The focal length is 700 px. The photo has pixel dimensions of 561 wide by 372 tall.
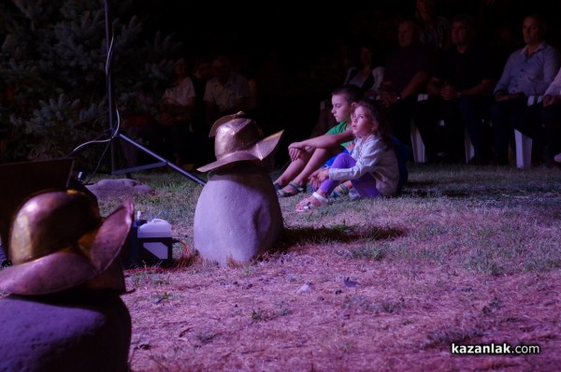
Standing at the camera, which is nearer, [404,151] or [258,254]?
[258,254]

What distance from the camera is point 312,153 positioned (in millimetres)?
6172

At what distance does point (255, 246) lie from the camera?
3.45m

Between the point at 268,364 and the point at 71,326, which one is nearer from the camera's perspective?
the point at 71,326

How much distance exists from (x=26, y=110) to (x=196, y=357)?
283 inches

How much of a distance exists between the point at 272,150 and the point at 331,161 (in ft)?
8.54

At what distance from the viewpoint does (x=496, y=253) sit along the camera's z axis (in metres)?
3.33

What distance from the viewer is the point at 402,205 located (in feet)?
15.7

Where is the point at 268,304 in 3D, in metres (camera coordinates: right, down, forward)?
(-0.04, 0.45, 2.69)

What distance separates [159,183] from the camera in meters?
7.09

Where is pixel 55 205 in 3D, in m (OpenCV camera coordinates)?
(-0.53, 0.05, 1.65)

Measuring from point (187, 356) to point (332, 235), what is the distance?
6.38 ft

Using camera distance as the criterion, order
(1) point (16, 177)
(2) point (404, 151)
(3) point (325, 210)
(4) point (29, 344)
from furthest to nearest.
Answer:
(2) point (404, 151) > (3) point (325, 210) > (1) point (16, 177) > (4) point (29, 344)

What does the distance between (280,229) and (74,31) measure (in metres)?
4.89

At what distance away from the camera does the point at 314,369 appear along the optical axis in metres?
1.96

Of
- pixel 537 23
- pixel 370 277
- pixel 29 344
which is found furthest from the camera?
pixel 537 23

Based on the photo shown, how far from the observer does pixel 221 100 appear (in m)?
9.84

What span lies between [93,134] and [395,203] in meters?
4.57

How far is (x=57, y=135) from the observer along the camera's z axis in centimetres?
810

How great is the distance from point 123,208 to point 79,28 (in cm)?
646

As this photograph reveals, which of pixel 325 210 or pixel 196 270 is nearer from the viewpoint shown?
pixel 196 270

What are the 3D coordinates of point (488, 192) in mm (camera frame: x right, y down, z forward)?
(1678, 49, 5648)

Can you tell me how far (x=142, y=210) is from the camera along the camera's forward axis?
5098mm
